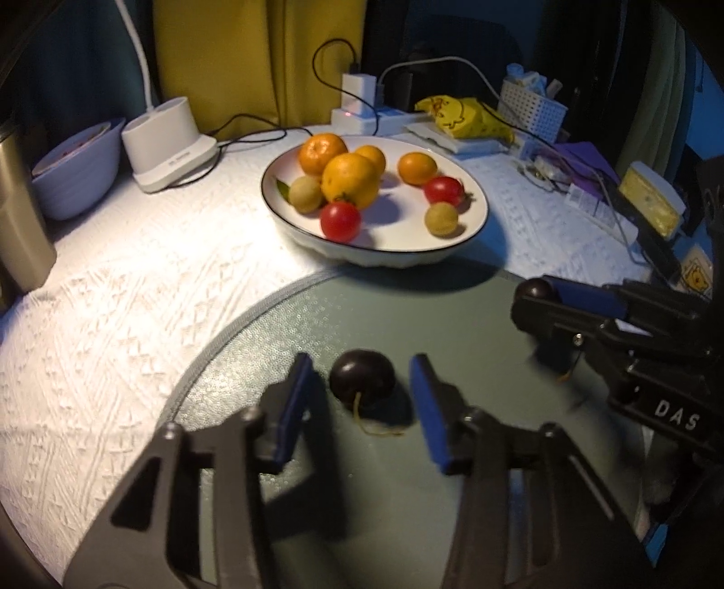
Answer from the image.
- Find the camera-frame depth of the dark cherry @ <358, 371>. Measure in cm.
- 11 cm.
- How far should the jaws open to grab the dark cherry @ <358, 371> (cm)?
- 3 cm.
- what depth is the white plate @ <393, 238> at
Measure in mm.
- 190 mm.
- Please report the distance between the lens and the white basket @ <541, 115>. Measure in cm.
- 31 cm.
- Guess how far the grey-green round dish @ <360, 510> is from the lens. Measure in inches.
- 4 in.
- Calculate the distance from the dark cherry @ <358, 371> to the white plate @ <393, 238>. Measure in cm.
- 11 cm.
